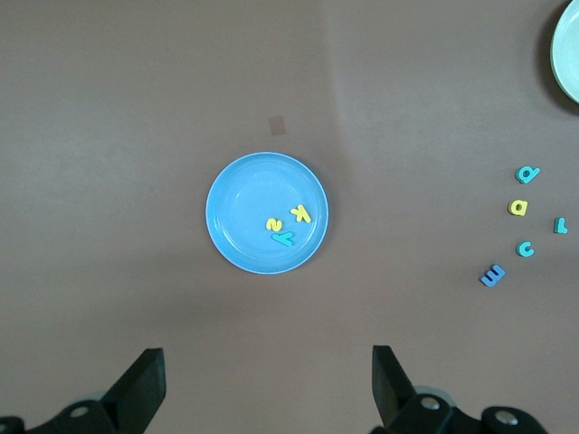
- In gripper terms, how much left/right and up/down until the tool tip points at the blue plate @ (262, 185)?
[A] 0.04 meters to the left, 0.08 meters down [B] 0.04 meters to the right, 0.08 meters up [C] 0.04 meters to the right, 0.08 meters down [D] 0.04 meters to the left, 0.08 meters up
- [D]
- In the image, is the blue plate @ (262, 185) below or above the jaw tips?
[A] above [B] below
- [A]
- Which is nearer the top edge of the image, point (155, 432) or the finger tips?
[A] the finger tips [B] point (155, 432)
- [A]
